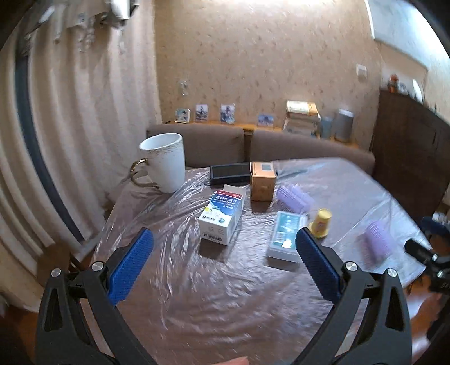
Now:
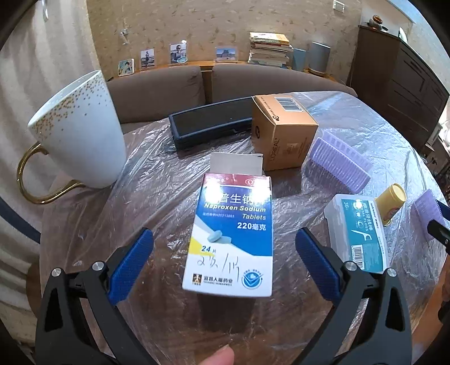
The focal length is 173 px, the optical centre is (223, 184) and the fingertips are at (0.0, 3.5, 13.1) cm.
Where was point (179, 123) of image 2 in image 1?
[215, 171]
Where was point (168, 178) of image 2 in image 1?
[203, 196]
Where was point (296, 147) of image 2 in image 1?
[265, 188]
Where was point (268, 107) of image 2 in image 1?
[254, 168]
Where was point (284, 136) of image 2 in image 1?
[258, 182]
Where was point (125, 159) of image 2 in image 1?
[183, 182]
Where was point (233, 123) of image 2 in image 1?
[242, 175]
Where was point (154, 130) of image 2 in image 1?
[201, 172]
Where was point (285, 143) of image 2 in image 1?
[259, 186]
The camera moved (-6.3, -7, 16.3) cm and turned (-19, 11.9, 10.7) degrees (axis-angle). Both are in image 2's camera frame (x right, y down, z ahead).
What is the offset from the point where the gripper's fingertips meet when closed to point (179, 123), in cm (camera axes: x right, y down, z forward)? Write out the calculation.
In image 1: (215, 171)
Lens distortion: too large to triangulate
Estimated depth ≈ 19.8 cm
Right of the camera ≈ -5.3 cm
Down from the camera ≈ -7.5 cm
From the fingertips = (right, down, depth) - fingertips = (-5.3, -7.5, 19.8) - (0.0, 3.5, 13.1) = (-5.3, -11.0, 6.7) cm
Is that point where the fingertips would close? no
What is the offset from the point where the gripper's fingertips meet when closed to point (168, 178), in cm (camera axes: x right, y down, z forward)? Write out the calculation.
In image 1: (203, 196)
Lens distortion: small
With the camera's turn undone = (203, 196) rotated by (19, -11.9, -10.7) degrees = (161, 144)
Shift in y = 144 - 178 = -34 px
Pixels from centre = 144 - 184 = -40 px
Depth = (focal length · move down - pixels from centre · move ahead) / shift = (173 · (-7) - (-40) · 16.3) / (-34) = (-1211 - (-652)) / (-34) = -559 / (-34) = 16.4 cm
Right of the camera ≈ -5.4 cm
Down from the camera ≈ -0.5 cm
From the fingertips = (right, down, depth) - fingertips = (-5.4, -0.5, 16.4) - (0.0, 3.5, 13.1) = (-5.4, -4.0, 3.3) cm
Is that point where the fingertips would close? no
